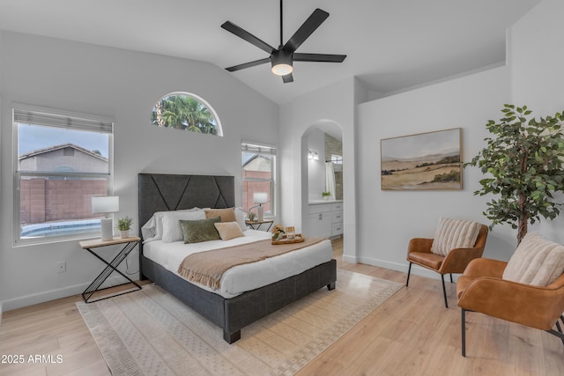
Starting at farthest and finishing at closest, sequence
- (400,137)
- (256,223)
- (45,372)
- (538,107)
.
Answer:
1. (256,223)
2. (400,137)
3. (538,107)
4. (45,372)

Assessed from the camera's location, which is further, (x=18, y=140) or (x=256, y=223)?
(x=256, y=223)

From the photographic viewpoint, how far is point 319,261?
312 centimetres

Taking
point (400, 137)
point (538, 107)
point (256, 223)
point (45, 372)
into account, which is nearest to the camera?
point (45, 372)

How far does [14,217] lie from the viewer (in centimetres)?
288

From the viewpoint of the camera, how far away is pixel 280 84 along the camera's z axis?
4.92 m

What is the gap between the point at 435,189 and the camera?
3.70 meters

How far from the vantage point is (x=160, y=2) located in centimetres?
276

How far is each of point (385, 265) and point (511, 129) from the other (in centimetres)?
256

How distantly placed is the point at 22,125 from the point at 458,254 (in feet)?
16.8

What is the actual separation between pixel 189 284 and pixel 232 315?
695mm

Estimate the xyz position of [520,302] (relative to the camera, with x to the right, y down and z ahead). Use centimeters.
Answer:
(169, 81, 184)

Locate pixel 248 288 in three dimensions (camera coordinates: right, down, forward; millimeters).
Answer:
(-303, 898, 2326)

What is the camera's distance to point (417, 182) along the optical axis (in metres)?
3.86

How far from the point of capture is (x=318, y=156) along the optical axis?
7.05 meters

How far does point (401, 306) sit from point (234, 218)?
2.55 m

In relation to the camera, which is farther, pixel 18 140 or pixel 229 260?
pixel 18 140

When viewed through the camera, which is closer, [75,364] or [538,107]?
[75,364]

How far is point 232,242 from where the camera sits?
3.34 m

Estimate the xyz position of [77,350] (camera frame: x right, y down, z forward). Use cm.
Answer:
(-169, 135, 216)

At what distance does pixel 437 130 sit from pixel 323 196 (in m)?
3.72

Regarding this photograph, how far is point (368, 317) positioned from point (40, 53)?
185 inches

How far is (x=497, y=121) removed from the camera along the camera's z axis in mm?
3236
